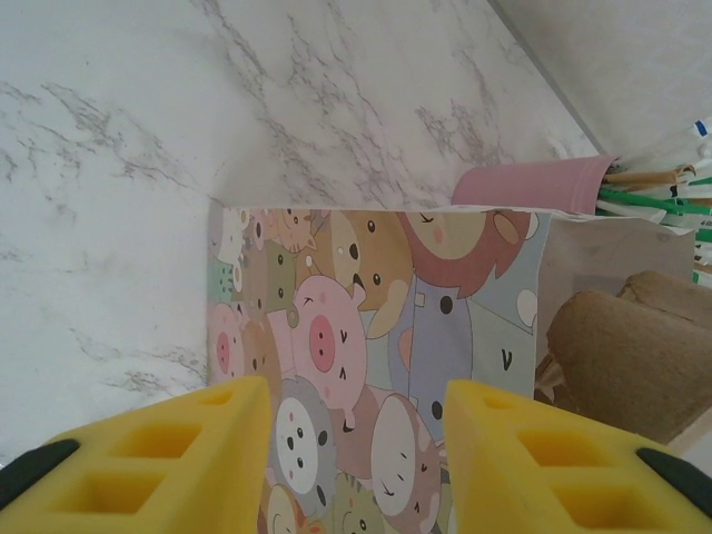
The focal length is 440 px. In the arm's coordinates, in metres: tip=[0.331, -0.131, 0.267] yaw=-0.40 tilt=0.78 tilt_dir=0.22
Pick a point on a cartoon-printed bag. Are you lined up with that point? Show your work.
Cartoon-printed bag: at (359, 310)
Going straight down, the gripper lands at: (129, 281)
Error right in the image ≈ 0.052 m
Error up in the image ≈ 0.003 m
Image right, in the arm's axes = (cos(yaw), sin(yaw)) = (cos(-0.40), sin(-0.40)) = (0.921, -0.389)
Image up, in the arm's axes = (-sin(yaw), cos(yaw)) = (0.389, 0.921)
Move = error right * image right + error up * image up = 0.052 * (0.921, -0.389) + 0.003 * (0.389, 0.921) = (0.049, -0.017) m
Target = tip + move = (0.331, -0.131) + (0.049, -0.017) = (0.380, -0.148) m
Distance to move = sqrt(0.049^2 + (-0.017)^2) = 0.052 m
Lined up (within 0.02 m)? 0.052 >= 0.02, so no
